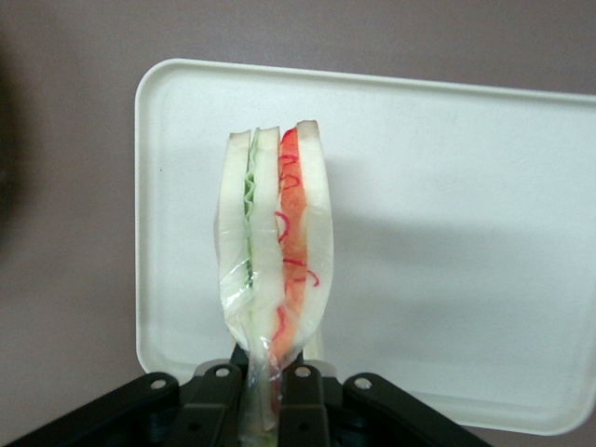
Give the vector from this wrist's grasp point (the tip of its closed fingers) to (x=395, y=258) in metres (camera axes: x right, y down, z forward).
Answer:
(0.087, -0.029, 0.121)

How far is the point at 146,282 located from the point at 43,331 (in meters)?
0.114

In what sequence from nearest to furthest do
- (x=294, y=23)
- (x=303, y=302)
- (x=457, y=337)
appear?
(x=303, y=302), (x=294, y=23), (x=457, y=337)

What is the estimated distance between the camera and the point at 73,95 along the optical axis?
27.6cm

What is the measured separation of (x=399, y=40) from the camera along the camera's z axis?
25.2 cm

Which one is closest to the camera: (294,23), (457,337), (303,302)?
(303,302)

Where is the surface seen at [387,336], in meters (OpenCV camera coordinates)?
(0.072, 0.090, 0.299)

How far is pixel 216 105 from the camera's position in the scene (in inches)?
10.60

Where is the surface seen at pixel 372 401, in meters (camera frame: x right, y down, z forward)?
(0.020, 0.049, 0.101)

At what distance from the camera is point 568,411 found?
30.1cm

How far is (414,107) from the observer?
26.0 cm

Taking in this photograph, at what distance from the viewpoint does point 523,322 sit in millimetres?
289

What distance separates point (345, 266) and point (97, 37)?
254 millimetres

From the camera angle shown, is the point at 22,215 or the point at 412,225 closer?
the point at 412,225

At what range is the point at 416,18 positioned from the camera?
248 mm

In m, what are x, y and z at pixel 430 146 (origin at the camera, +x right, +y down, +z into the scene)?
(0.096, -0.060, 0.265)

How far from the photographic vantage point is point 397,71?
256 millimetres

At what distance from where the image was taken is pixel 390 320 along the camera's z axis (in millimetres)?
296

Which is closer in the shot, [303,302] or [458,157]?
[303,302]

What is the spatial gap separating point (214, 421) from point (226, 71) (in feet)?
0.792

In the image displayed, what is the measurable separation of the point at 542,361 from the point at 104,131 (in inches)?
15.65

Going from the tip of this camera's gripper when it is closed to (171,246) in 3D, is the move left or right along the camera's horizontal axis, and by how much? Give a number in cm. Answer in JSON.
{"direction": "left", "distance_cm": 9.3}

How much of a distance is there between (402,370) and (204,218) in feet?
0.682

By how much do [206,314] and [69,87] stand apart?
0.208 metres

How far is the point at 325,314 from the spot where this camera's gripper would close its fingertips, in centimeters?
13.9

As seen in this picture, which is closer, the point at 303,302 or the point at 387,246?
the point at 303,302

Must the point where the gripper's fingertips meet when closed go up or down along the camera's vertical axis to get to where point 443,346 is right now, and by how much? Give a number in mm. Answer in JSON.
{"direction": "down", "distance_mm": 46}
